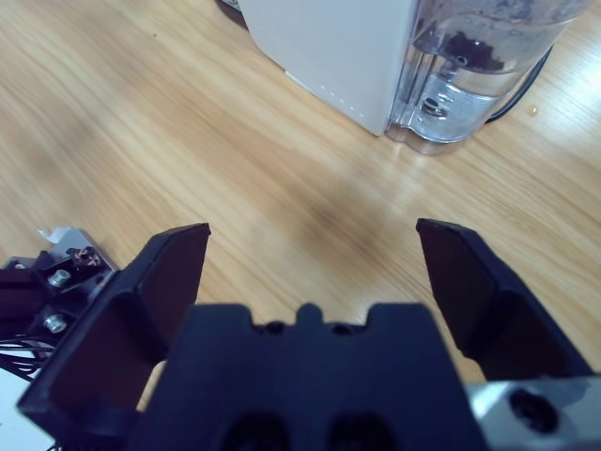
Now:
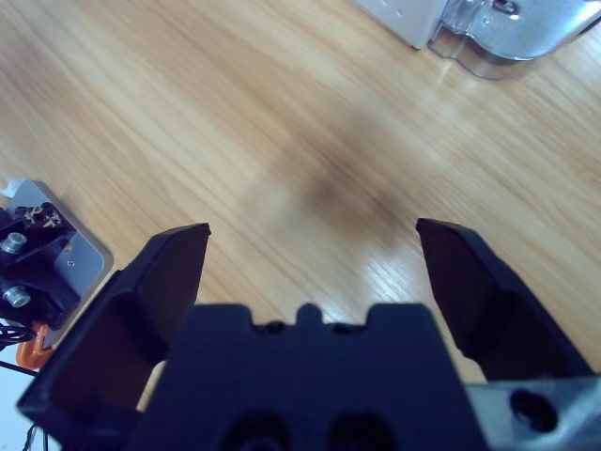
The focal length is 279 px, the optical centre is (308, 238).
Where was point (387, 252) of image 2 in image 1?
[368, 285]
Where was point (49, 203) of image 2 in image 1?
[90, 247]
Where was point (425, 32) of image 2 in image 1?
[381, 125]
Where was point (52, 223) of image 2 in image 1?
[93, 262]
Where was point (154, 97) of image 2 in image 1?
[185, 167]
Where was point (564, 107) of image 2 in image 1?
[488, 172]
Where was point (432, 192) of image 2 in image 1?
[396, 235]
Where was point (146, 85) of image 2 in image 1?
[179, 159]
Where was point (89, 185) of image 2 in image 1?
[126, 233]
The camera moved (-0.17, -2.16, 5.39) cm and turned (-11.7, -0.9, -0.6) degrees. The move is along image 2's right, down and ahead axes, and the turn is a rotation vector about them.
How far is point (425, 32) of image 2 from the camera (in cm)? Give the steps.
In image 1: (381, 125)
Lens distortion: small
With the camera's turn undone = (381, 125) rotated by (11.7, 0.9, 0.6) degrees = (396, 52)
Parallax in x = 396 - 425 = -29 px
Pixels from centre = 396 - 308 = 88 px
Depth = (focal length * move right - pixels from centre * move ahead) / parallax = (279 * (-0.17) - 88 * 5.39) / (-29) = (-47.43 - 474.32) / (-29) = -521.75 / (-29) = 18.0 cm
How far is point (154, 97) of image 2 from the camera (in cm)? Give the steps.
In image 1: (185, 167)
Lens distortion: small
With the camera's turn undone = (185, 167) rotated by (11.7, 0.9, 0.6) degrees = (182, 101)
Parallax in x = 182 - 154 = 28 px
Pixels from centre = 182 - 308 = -126 px
Depth = (focal length * move right - pixels from centre * move ahead) / parallax = (279 * (-0.17) - (-126) * 5.39) / 28 = (-47.43 - (-679.14)) / 28 = 631.71 / 28 = 22.6 cm
